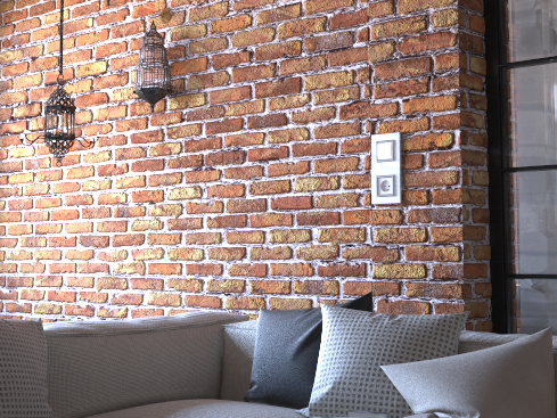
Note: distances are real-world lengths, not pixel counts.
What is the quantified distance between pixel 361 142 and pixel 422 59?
39 centimetres

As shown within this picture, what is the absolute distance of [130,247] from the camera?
4.60m

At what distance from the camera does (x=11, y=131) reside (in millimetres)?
5224

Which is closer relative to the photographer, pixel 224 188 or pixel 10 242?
pixel 224 188

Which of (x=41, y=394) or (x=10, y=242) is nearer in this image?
(x=41, y=394)

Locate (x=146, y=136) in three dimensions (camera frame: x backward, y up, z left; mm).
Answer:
(-4551, 331, 600)

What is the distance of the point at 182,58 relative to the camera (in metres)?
4.43

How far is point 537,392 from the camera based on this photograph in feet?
9.05

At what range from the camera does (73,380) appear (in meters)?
3.20

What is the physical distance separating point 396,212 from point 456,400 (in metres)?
1.07

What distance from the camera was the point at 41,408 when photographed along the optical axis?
9.30 feet

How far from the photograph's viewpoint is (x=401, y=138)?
3.68 meters

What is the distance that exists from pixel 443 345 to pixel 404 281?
626 millimetres

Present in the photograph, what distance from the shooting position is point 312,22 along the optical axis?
3953 millimetres

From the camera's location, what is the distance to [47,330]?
3.22 m

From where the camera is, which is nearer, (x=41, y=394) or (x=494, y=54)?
(x=41, y=394)

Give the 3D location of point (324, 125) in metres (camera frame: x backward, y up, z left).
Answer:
(-3.90, 0.32, -0.18)

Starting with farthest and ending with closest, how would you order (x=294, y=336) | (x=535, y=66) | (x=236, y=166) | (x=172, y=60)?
(x=172, y=60)
(x=236, y=166)
(x=535, y=66)
(x=294, y=336)

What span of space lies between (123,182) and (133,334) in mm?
1319

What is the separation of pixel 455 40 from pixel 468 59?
10cm

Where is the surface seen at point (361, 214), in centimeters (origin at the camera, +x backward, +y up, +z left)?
(-377, -2, -31)

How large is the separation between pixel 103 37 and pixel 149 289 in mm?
1245

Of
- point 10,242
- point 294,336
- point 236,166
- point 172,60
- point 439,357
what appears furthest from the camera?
point 10,242
